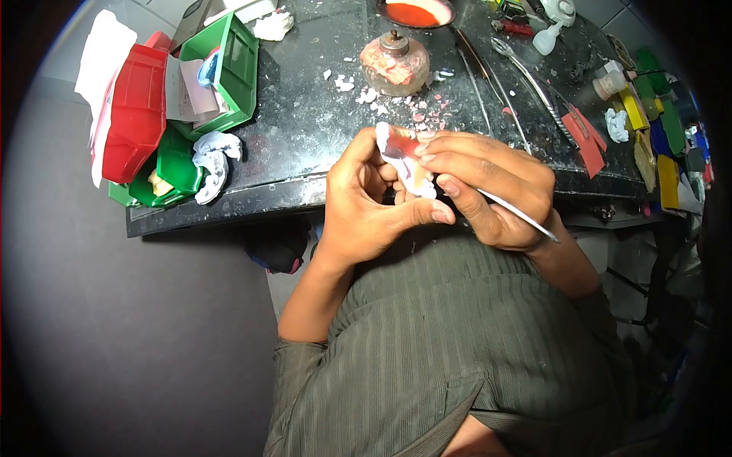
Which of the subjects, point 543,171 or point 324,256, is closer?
point 543,171

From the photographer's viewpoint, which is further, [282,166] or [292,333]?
[292,333]

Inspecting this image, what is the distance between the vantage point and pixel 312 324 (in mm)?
312

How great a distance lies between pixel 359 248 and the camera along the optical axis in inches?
8.13

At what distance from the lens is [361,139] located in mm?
183

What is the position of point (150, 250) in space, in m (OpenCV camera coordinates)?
(-0.675, 0.029, 0.516)

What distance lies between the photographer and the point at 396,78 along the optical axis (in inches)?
7.50

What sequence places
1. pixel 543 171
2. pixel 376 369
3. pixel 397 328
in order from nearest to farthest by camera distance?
pixel 543 171 < pixel 376 369 < pixel 397 328

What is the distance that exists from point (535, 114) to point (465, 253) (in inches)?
8.61

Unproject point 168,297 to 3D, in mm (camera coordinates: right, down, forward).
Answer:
(-568, 167, 497)

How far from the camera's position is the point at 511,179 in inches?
4.98

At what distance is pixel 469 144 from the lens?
0.142 meters

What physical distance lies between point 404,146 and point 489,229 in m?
0.096

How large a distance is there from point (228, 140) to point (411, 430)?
371 mm

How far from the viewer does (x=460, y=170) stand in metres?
0.143

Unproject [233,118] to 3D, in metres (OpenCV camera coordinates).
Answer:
(-0.160, -0.153, 0.231)

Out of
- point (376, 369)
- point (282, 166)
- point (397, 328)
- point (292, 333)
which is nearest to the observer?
point (376, 369)

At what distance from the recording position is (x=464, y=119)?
23.1 cm

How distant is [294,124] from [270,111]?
46 millimetres

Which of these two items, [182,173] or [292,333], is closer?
[182,173]

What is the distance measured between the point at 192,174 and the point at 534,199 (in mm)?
386

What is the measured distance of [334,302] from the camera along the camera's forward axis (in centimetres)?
30.6

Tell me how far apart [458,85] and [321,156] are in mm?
194
